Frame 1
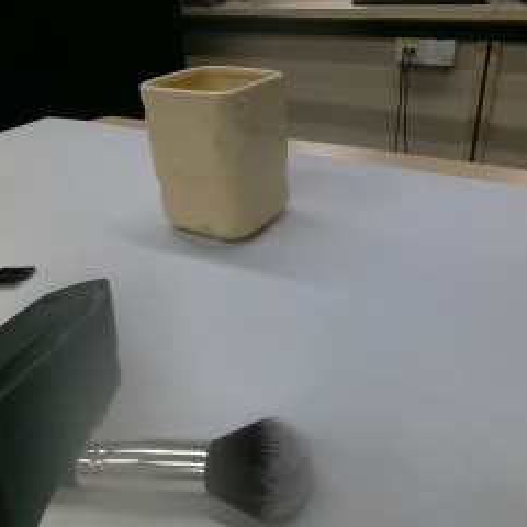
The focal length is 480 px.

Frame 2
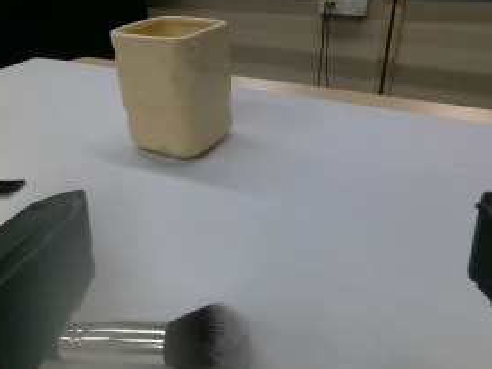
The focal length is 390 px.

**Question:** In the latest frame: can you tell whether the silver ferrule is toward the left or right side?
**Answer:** left

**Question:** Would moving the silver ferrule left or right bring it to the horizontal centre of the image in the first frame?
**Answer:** right

